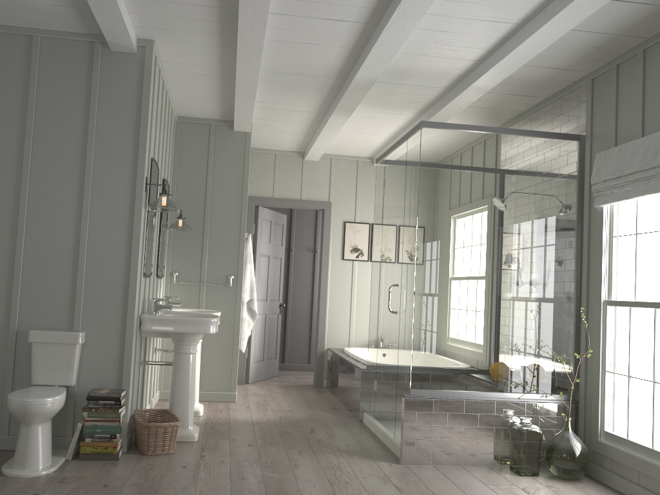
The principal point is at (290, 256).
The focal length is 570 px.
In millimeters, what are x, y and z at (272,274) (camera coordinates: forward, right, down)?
(7177, -217, 233)

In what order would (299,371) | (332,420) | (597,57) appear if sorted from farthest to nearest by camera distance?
(299,371) → (332,420) → (597,57)

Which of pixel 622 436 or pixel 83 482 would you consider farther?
pixel 622 436

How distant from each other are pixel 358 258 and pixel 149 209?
3.36 metres

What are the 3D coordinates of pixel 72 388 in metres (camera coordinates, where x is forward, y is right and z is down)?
(3.73, -1.42, 0.87)

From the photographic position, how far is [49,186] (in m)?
3.78

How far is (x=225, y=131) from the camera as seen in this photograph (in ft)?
18.7

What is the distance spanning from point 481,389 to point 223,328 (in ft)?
8.51

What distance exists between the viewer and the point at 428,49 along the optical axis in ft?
12.5

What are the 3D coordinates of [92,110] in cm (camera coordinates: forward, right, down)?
(383, -133, -98)

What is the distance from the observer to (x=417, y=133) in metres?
4.07

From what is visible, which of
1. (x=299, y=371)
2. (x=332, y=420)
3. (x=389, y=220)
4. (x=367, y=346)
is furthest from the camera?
(x=299, y=371)

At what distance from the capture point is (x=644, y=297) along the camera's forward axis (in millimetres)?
3477

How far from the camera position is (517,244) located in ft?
13.2

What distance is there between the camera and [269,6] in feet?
10.3

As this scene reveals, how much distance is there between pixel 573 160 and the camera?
4.11 meters

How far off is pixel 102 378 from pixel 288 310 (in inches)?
174

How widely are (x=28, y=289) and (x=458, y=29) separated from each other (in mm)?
3195

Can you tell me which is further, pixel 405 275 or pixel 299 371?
pixel 299 371

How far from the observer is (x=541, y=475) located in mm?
3759

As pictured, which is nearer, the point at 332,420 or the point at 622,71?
the point at 622,71

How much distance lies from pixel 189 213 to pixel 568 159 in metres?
3.38

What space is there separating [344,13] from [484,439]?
2.91 m
